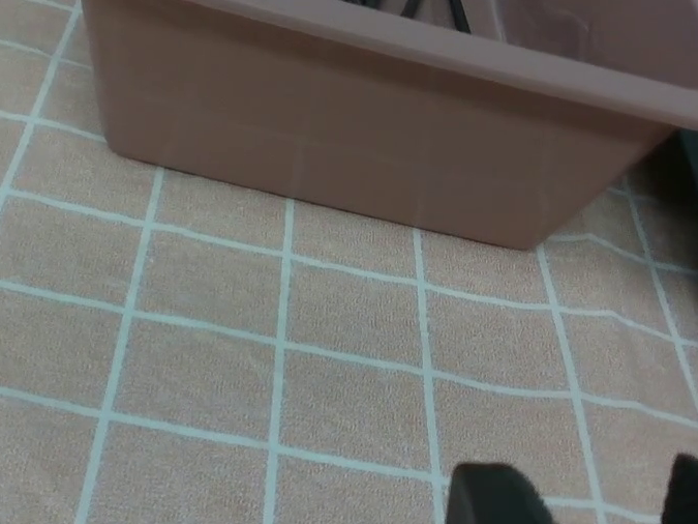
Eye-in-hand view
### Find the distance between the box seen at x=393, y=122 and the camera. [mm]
approximately 334 mm

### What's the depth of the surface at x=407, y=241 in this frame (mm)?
approximately 395 mm

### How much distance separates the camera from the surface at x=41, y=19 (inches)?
approximately 16.7 in

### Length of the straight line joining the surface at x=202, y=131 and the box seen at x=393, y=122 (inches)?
approximately 2.8 in

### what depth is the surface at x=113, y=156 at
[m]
approximately 0.375 m

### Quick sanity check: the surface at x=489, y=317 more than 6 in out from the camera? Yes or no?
yes

